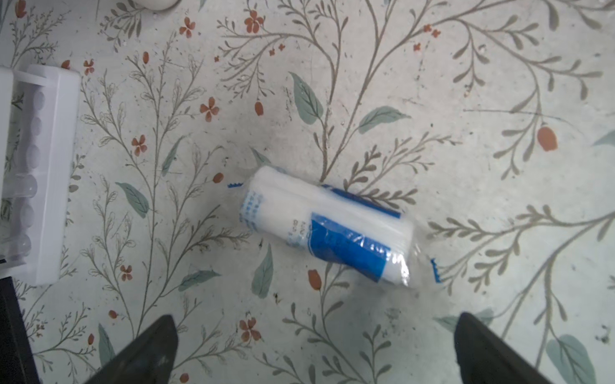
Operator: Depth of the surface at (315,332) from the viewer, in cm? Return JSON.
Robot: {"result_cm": 16.8}
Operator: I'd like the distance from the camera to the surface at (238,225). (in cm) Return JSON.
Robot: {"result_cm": 18.0}
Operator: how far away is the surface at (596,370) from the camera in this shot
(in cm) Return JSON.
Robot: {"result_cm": 12.6}
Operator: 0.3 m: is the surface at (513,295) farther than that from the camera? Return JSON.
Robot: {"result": false}
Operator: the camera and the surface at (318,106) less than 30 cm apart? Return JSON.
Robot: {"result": true}
